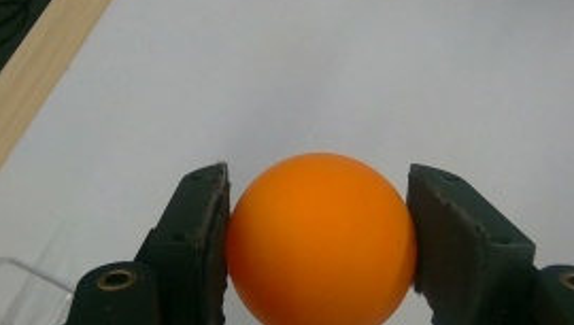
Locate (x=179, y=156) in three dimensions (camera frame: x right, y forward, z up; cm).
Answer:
(-8.4, 36.1, 0.5)

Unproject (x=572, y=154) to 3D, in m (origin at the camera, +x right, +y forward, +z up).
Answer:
(0.187, 0.304, 0.005)

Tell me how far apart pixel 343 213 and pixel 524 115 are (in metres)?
0.29

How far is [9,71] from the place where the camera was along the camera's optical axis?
1.533 feet

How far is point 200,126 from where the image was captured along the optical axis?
0.37 m

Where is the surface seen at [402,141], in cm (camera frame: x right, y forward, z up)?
(8.2, 33.1, 1.5)

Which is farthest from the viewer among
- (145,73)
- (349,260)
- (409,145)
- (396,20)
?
(145,73)

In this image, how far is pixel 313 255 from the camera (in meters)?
0.07

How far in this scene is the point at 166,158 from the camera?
0.36m

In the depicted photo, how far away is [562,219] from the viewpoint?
0.946 ft

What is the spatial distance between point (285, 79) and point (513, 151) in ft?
0.57

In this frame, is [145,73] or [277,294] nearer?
[277,294]

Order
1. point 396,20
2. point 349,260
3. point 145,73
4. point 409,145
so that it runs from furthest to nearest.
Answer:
point 145,73 → point 396,20 → point 409,145 → point 349,260

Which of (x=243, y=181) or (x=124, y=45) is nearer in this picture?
(x=243, y=181)

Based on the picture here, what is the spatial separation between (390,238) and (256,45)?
0.34 metres

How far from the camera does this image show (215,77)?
0.39 meters

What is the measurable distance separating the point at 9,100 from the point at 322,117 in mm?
315

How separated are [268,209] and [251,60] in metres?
0.32

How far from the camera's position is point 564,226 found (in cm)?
28.7

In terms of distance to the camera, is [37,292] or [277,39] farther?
[277,39]

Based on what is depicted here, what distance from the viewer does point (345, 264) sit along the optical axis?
7.5 cm

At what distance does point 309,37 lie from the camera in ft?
1.26

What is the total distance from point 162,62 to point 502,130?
0.28m
